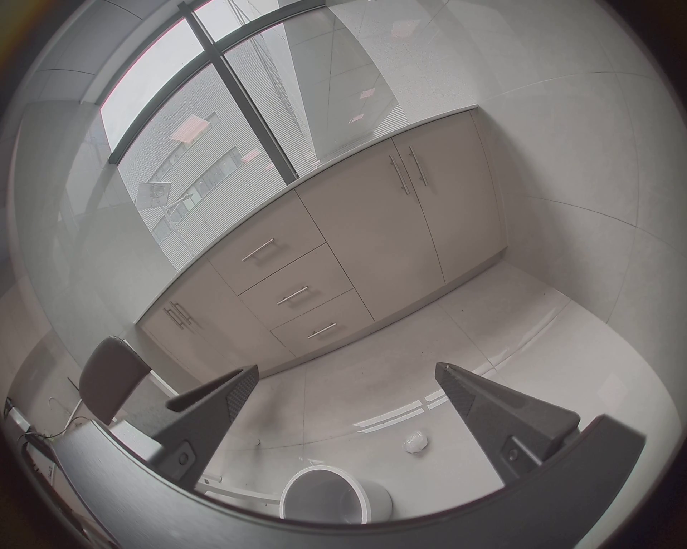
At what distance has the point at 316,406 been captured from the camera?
2.425ft

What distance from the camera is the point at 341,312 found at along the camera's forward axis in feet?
2.650

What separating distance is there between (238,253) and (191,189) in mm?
830

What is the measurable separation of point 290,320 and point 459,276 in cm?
81.0

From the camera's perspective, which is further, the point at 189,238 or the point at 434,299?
the point at 189,238

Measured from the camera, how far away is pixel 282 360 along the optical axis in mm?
914

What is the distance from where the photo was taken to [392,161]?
559 millimetres

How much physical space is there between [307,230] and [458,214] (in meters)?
0.600

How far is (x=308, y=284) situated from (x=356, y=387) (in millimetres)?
497

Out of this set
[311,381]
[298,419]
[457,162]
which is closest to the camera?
[457,162]

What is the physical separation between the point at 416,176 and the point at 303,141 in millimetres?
705

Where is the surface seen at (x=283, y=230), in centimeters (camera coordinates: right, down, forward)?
(-21.3, -15.9, 63.0)

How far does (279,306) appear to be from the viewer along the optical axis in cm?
76.6

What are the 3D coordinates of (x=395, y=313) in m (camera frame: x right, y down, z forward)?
(0.261, 0.193, 0.902)

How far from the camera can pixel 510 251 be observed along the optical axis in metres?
0.745

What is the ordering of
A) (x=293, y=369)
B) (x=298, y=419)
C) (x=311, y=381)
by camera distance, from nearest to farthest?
(x=298, y=419) → (x=311, y=381) → (x=293, y=369)

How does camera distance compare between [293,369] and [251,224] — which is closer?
[251,224]

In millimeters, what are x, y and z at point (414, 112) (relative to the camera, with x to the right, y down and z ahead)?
(416, -944, 818)

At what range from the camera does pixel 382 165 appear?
56.4 centimetres

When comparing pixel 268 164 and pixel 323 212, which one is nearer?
pixel 323 212

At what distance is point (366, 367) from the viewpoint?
0.799 metres

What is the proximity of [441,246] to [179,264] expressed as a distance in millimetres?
1746

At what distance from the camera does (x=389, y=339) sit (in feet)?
2.844
